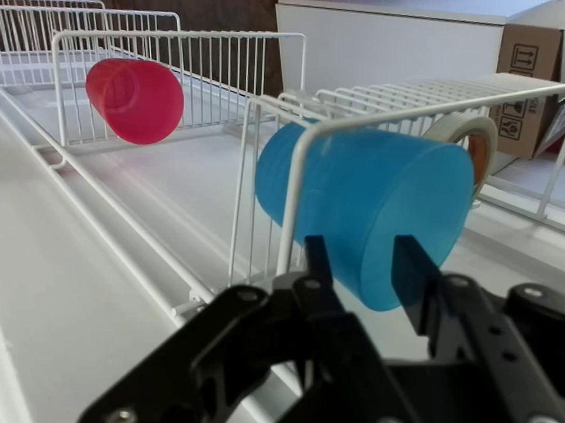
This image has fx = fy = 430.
Counting sideways only, which of the plain blue cup near column 387, row 180 or the bright pink cup near column 133, row 89 sits farther from the right side of the frame?
Answer: the bright pink cup
For the bright pink cup near column 133, row 89 to be deleted by the crop, which half of the frame should be trimmed off, right or left?
Answer: left
If you spun the picture half a turn, which of the plain blue cup near column 387, row 180 or the bright pink cup near column 133, row 89 would sit higher in the frame?
Answer: the plain blue cup
With depth measured from the camera, does `depth(the plain blue cup near column 387, row 180) < depth(the bright pink cup near column 133, row 89)` hold?
Answer: yes
